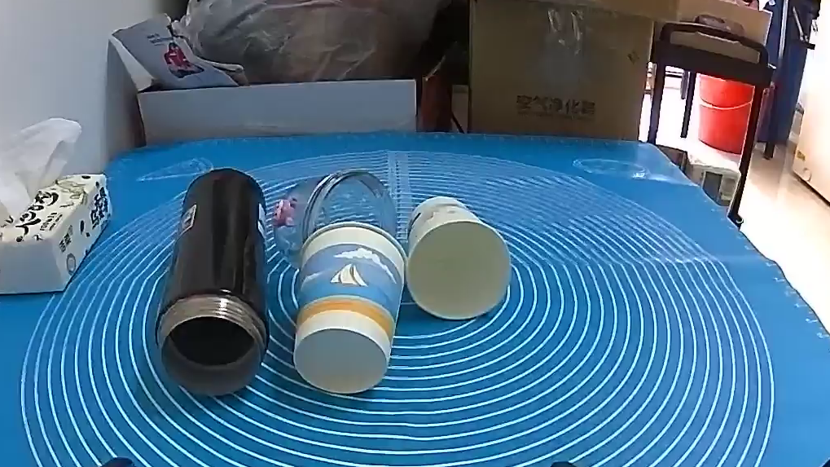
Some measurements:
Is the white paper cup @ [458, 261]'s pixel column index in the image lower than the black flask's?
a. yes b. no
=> b
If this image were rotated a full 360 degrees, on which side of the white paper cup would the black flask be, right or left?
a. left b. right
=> a
